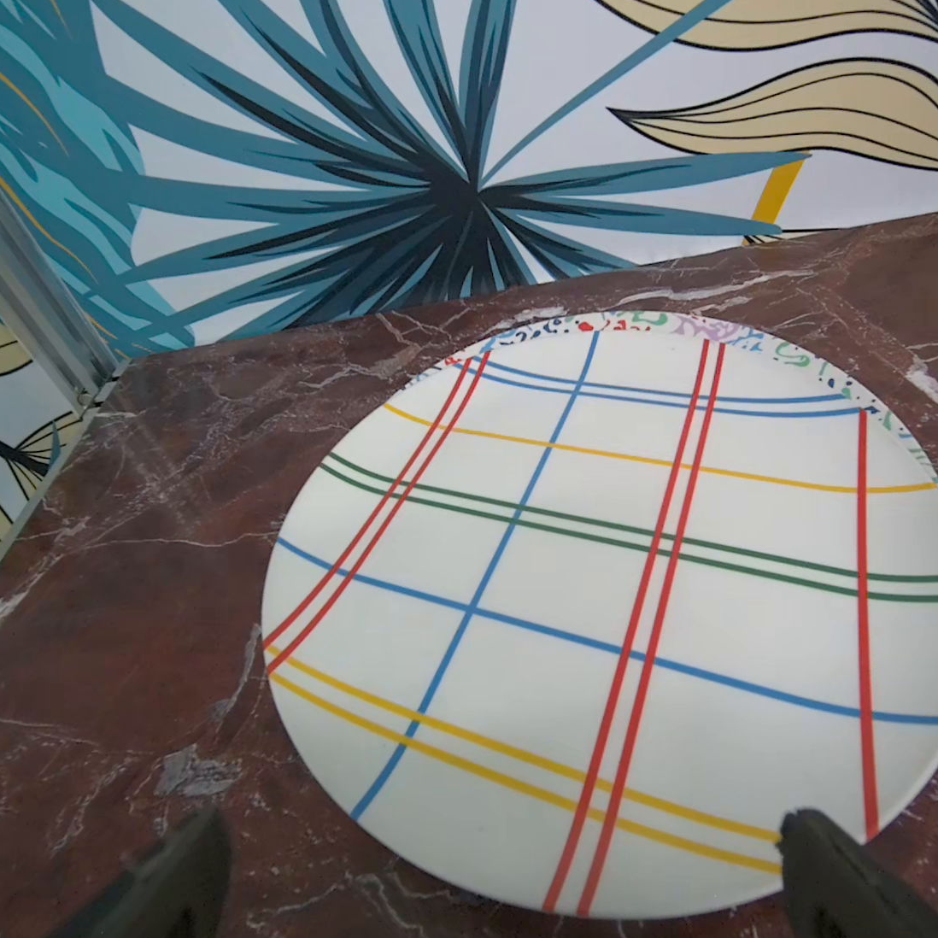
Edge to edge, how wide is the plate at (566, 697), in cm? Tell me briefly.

Side to side, the width of the plate at (566, 697) is about 24 cm.

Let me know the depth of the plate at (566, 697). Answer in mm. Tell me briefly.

The plate at (566, 697) sits 185 mm from the camera.

